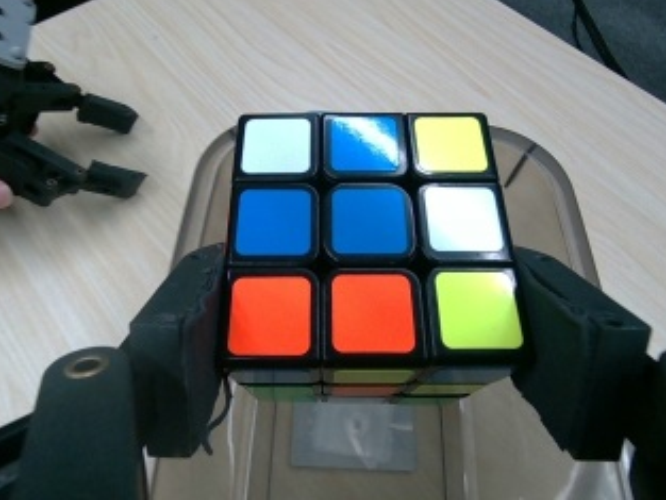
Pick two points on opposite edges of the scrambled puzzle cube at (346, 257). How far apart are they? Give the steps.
True size ~ 5.4 cm
Edges: (228, 257), (511, 257)
Size in the image = 511 - 228 = 283 px
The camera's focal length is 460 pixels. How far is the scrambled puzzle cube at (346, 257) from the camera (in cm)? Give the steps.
Depth = focal length * true size / size in the image = 460 * 5.4 / 283 = 8.8 cm
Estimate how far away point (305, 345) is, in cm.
8.1
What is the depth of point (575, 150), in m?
0.376
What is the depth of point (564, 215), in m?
0.192
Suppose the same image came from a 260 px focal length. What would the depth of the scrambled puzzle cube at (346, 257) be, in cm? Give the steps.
Depth = focal length * true size / size in the image = 260 * 5.4 / 283 = 5.0 cm
